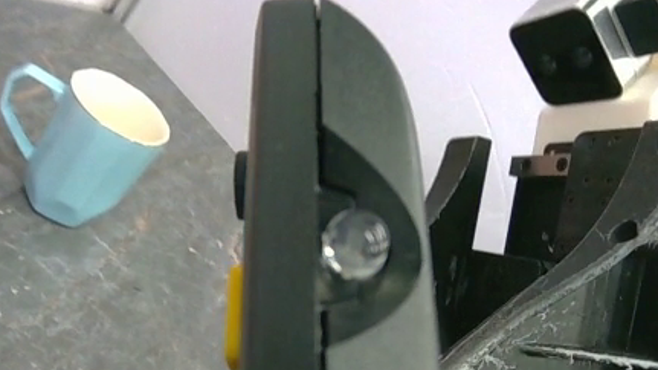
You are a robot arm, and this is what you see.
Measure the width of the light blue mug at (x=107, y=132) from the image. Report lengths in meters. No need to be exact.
The estimated width of the light blue mug at (x=107, y=132) is 0.11 m.
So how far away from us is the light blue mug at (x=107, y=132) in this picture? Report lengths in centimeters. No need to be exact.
The distance from the camera to the light blue mug at (x=107, y=132) is 43 cm.
